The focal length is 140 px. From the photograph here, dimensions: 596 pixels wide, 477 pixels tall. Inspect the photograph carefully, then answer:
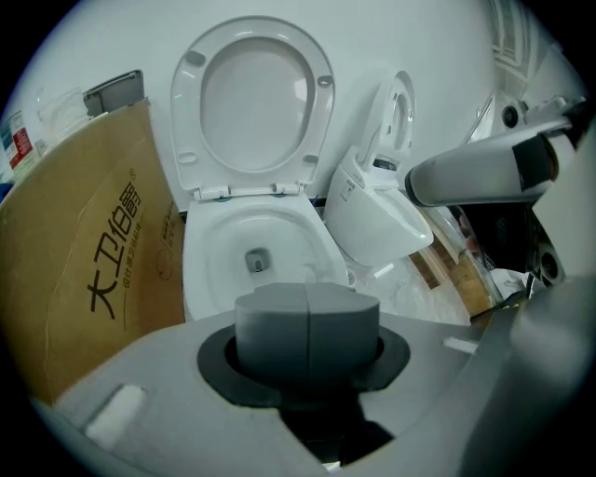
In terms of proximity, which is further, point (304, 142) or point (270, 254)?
point (270, 254)

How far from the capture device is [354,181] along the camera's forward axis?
635 mm

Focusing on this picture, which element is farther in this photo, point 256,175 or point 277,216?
point 277,216

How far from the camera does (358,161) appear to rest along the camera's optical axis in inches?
24.20

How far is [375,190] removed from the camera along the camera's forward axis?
0.660 meters

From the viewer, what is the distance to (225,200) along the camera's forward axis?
1.143 feet

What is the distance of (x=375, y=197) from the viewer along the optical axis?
0.593 meters

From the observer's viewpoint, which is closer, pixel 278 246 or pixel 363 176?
pixel 278 246

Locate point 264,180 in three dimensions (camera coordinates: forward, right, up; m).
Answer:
(0.364, -0.097, 0.154)

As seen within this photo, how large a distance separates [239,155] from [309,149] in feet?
0.576

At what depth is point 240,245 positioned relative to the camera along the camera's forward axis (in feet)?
1.417

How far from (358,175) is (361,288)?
0.614 meters

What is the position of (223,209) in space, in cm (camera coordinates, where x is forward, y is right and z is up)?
(34.0, -20.4, 7.2)

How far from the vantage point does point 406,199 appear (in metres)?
0.743

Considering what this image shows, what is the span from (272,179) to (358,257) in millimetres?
674

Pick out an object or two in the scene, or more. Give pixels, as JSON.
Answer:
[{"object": "grey handle", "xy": [306, 326]}]

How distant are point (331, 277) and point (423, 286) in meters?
1.112

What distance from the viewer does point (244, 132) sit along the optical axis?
257 millimetres
